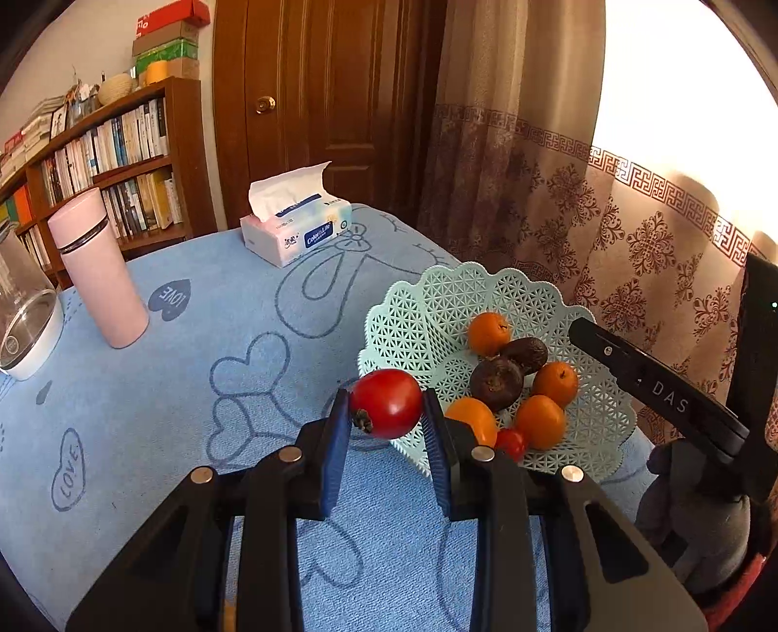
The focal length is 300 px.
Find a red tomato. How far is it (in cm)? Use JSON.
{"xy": [384, 398], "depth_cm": 10.8}
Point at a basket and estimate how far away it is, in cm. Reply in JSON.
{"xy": [417, 332], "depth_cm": 25.2}
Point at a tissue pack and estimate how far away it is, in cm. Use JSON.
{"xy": [298, 227], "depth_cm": 33.6}
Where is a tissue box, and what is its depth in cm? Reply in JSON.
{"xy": [320, 218], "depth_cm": 35.8}
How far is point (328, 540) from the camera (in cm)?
14.3
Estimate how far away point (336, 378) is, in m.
0.235
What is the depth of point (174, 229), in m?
0.827
